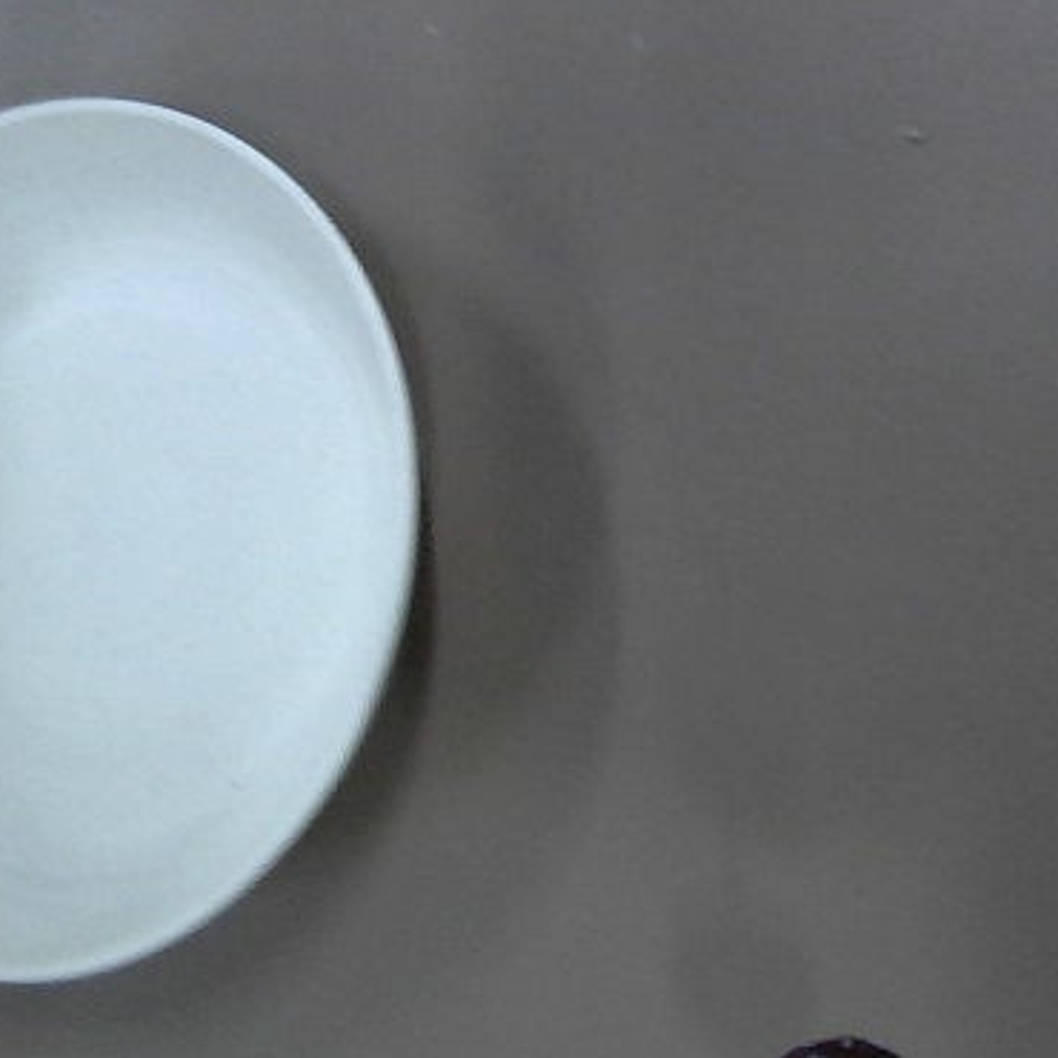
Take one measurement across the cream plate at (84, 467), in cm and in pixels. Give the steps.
Real size ≈ 19.7 cm
Opposite edges: (84, 101), (84, 973)
Size in pixels = 973 − 101 = 872 px
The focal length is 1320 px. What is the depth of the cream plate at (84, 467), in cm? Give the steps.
Distance = focal length × real size / size in pixels = 1320 × 19.7 / 872 = 29.8 cm
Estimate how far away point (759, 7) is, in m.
0.29
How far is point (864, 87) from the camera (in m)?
0.28
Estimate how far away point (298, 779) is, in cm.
28.8
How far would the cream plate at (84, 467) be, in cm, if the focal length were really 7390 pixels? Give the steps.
Distance = focal length × real size / size in pixels = 7390 × 19.7 / 872 = 167.0 cm
